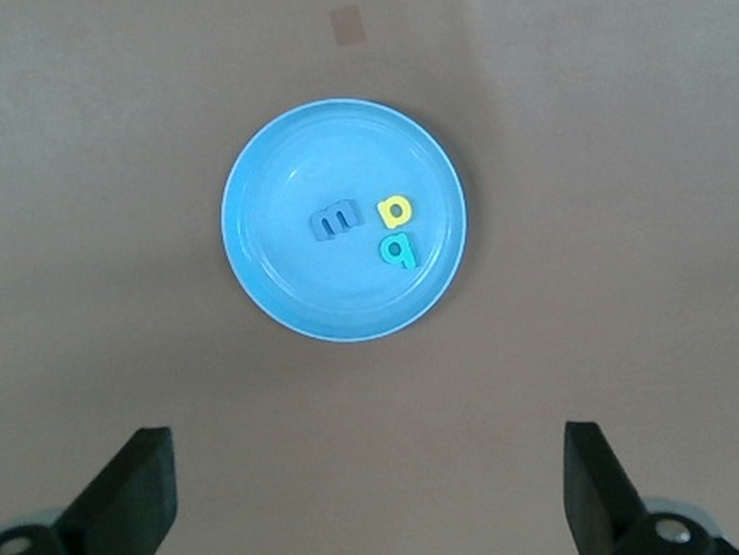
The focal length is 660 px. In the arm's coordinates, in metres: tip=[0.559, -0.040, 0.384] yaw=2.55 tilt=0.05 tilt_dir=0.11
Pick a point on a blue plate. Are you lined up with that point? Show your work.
Blue plate: at (343, 196)
Where the gripper would land: (419, 207)
Error right in the image ≈ -0.063 m
Error up in the image ≈ 0.009 m
Image right, in the arm's axes = (cos(yaw), sin(yaw)) = (cos(2.55), sin(2.55)) = (-0.830, 0.558)
Image up, in the arm's axes = (-sin(yaw), cos(yaw)) = (-0.558, -0.830)
Move = error right × image right + error up × image up = -0.063 × (-0.830, 0.558) + 0.009 × (-0.558, -0.830) = (0.047, -0.043) m
Target = tip + move = (0.559, -0.040) + (0.047, -0.043) = (0.606, -0.083) m
Length of the move = √(0.047² + (-0.043)²) = 0.064 m
Lined up (within 0.02 m)? 0.064 ≥ 0.02, so no
